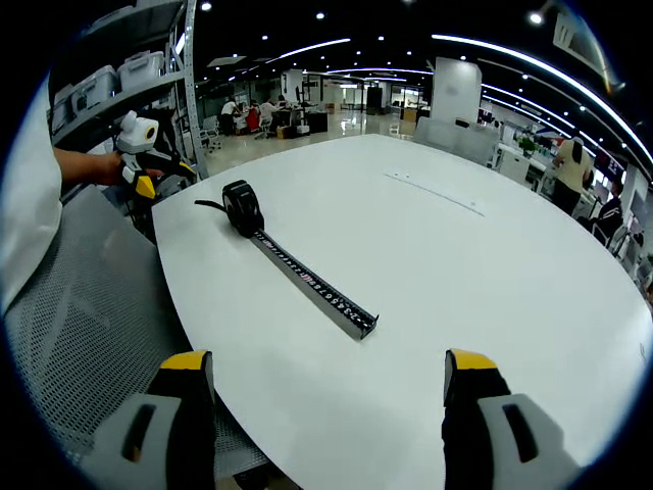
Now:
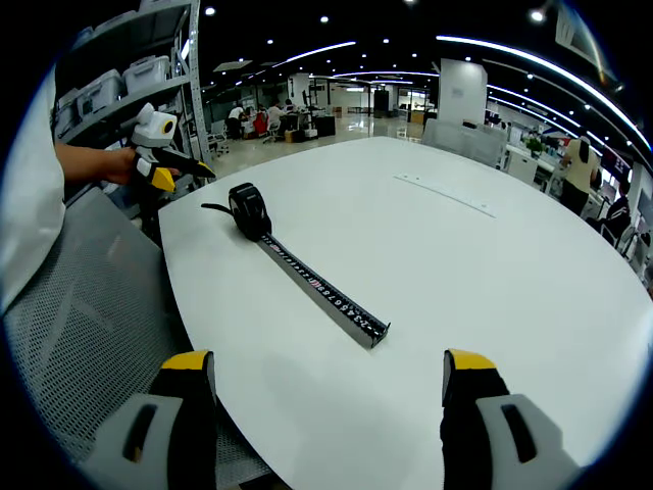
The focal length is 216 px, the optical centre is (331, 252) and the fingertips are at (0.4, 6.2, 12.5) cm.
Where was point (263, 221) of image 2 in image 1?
[256, 217]
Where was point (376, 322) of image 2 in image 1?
[365, 314]
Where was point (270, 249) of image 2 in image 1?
[263, 245]
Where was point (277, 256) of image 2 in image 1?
[269, 252]
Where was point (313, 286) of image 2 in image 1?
[305, 280]
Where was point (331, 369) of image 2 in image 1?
[323, 360]
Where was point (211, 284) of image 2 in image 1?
[206, 280]
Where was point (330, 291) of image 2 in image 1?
[321, 285]
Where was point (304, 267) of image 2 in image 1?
[296, 263]
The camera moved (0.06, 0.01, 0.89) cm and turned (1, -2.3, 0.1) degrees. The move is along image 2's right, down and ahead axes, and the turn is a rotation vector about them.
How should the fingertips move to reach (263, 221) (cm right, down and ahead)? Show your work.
Match in image 1: (256, 217)
Lens distortion: small
Without the rotation = (256, 217) rotated by (-1, 2.3, -0.1) degrees = (266, 221)
Parallax in x = 266 − 263 = 3 px, too small to triangulate
Depth ≈ 33.2 cm
Right of the camera ≈ -10.8 cm
Down from the camera ≈ -5.1 cm
Offset = (right, down, depth) − fingertips = (-10.8, -5.1, 33.2) − (0.4, 6.2, 12.5) = (-11.2, -11.3, 20.7) cm
Would the fingertips close on that exact spot? no
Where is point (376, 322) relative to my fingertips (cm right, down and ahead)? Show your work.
Match in image 1: (365, 314)
Lens distortion: small
Without the rotation = (365, 314) rotated by (-1, 2.3, -0.1) degrees = (374, 318)
Parallax in y = 318 − 322 = -4 px, too small to triangulate
Depth ≈ 20.4 cm
Right of the camera ≈ 4.5 cm
Down from the camera ≈ 6.9 cm
Offset = (right, down, depth) − fingertips = (4.5, 6.9, 20.4) − (0.4, 6.2, 12.5) = (4.1, 0.7, 7.9) cm
Would the fingertips close on that exact spot? no
